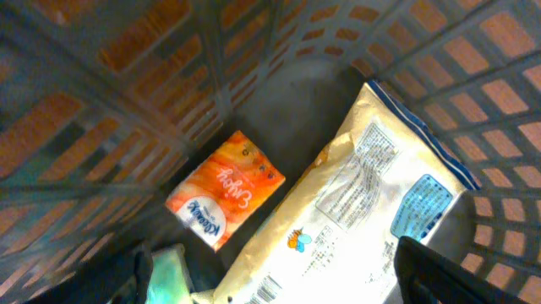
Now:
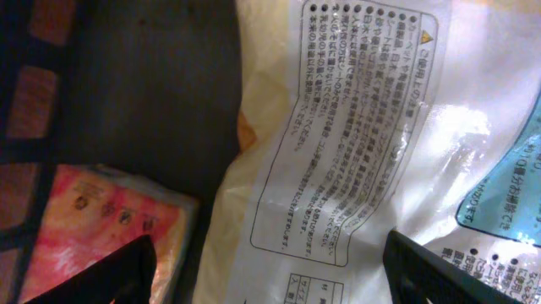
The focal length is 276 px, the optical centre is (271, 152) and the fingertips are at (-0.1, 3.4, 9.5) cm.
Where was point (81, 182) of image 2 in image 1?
[247, 143]
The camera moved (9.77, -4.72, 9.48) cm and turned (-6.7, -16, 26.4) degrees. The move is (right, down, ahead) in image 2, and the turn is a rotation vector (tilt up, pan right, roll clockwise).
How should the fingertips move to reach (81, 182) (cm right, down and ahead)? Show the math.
In image 1: (247, 143)
Lens distortion: small
Corrected for the turn = (247, 143) rotated by (6.7, 16, -26.4) degrees = (313, 105)
Shift in x = 313 - 81 = 232 px
Pixels from centre = 313 - 271 = 42 px
Depth = (focal length × move right - pixels from centre × move ahead) / shift = (276 × 9.77 - 42 × 9.48) / 232 = (2696.52 - 398.16) / 232 = 2298.36 / 232 = 9.9 cm
Right of the camera = (x - centre x) × depth / focal length = (81 - 271) × 9.9 / 276 = -6.8 cm
Down from the camera = (y - centre y) × depth / focal length = (182 - 152) × 9.9 / 276 = 1.1 cm
Offset = (right, down, depth) - fingertips = (-6.8, 1.1, 9.9) - (-0.1, 3.4, 9.5) = (-6.7, -2.3, 0.4) cm
Would the fingertips close on that exact spot? no
